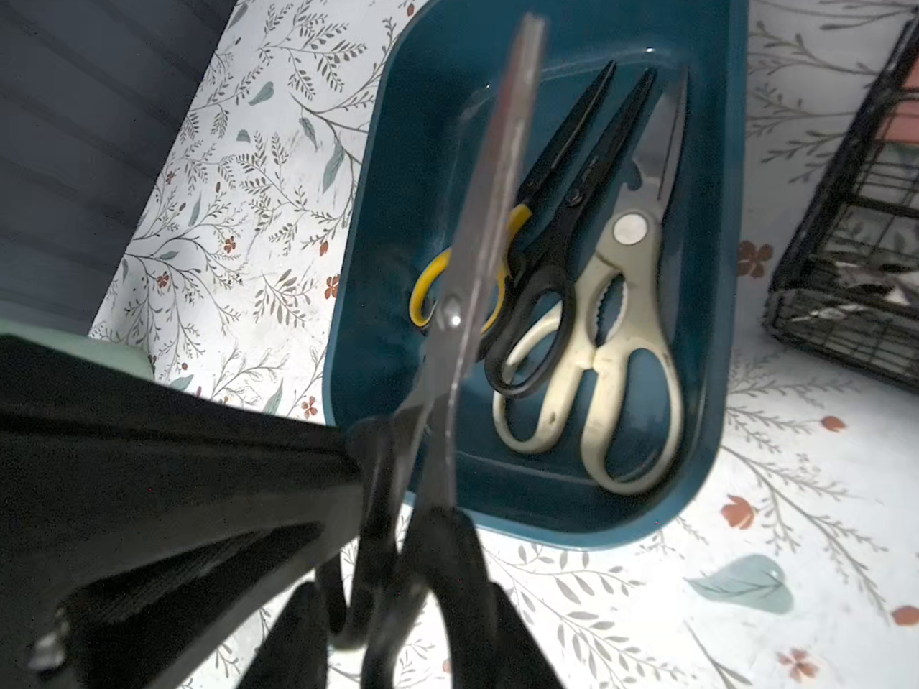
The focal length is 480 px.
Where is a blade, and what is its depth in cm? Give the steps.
Location: (655, 155)
Edges: (641, 207), (680, 68)
Size in the image = √((680 - 641)² + (207 - 68)²) = 144 px
Physical size ≈ 6.7 cm
Depth = focal length × physical size / size in the image = 480 × 6.7 / 144 = 22.3 cm
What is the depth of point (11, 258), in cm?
46.7
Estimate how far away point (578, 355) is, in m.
0.228
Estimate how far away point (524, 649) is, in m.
0.074
